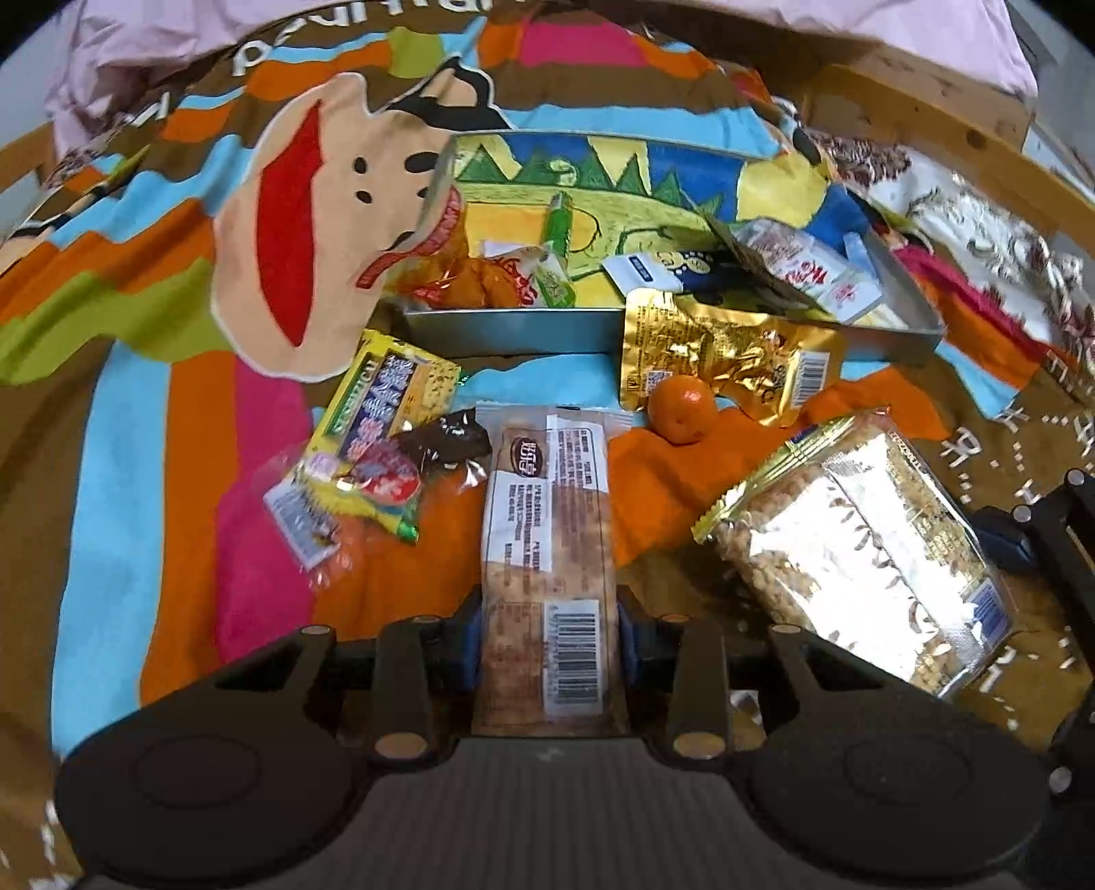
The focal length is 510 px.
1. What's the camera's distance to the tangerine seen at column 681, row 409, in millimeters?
~231 mm.
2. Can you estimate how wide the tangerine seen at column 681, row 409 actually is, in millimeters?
~35 mm.
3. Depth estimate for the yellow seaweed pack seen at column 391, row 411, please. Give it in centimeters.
~21.4 cm.
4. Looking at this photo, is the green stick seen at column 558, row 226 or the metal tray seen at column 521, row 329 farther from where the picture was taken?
The green stick.
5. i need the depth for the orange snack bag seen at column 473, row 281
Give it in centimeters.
~25.1 cm.
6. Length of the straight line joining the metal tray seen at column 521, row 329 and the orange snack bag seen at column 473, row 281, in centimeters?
~3.7 cm.
